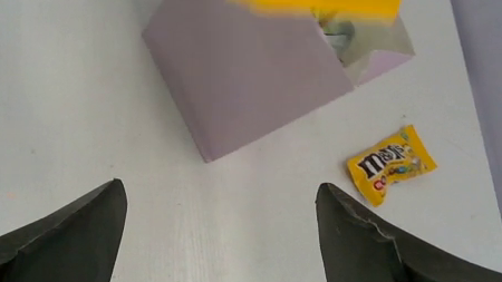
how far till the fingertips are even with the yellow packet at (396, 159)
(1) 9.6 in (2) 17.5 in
(1) 9.6 in
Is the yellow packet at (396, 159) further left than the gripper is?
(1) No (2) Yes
(1) No
